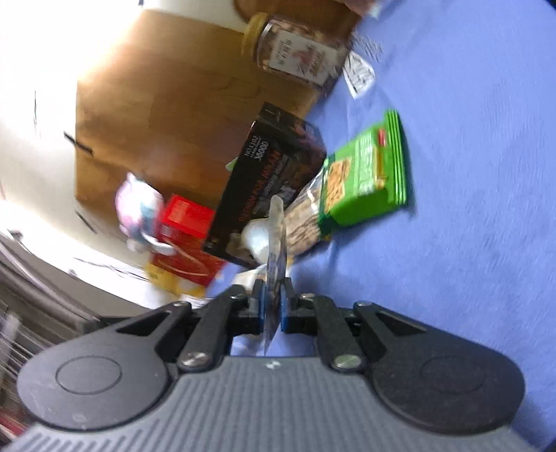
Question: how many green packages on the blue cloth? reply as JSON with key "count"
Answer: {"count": 1}

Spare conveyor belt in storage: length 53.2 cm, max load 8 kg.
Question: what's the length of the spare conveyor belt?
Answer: 53.2 cm

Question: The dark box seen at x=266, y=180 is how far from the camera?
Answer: 0.286 m

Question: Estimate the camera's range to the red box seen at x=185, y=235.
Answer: 0.581 m

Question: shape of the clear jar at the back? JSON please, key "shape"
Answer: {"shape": "cylinder"}

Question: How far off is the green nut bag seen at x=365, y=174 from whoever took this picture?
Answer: 0.147 m

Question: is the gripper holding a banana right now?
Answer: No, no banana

